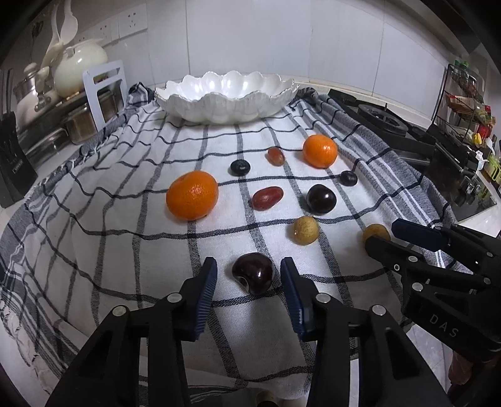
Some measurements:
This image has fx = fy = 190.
Hey, how wide's the glossy dark cherry? Reply in plain English. Answer: A grasp on the glossy dark cherry requires a jaw opening of about 2.8 centimetres.
At what distance from the camera does the glossy dark cherry appear? Reply in plain English. Answer: The depth of the glossy dark cherry is 11.6 centimetres.
